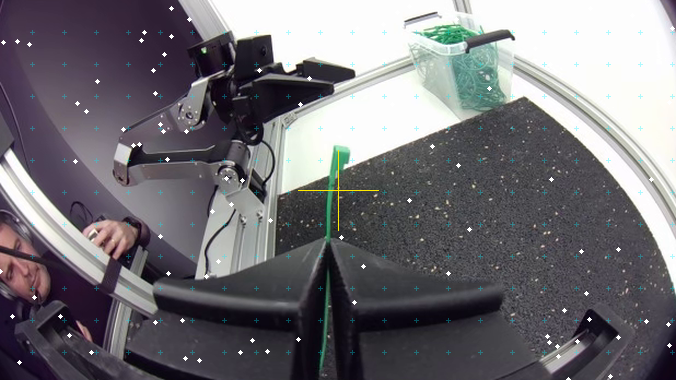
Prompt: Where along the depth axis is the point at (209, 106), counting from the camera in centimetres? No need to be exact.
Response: 31 centimeters.

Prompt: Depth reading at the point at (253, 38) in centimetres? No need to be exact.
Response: 26 centimeters.

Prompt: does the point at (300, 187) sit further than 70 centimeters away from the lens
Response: No.

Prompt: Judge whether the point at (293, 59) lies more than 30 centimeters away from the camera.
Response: Yes.

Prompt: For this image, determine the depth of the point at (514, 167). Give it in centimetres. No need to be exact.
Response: 32 centimeters.

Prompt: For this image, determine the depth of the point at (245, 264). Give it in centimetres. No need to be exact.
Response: 39 centimeters.

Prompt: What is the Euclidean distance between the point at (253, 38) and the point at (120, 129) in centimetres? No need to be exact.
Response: 146 centimeters.

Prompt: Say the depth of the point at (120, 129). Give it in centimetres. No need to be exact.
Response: 105 centimeters.

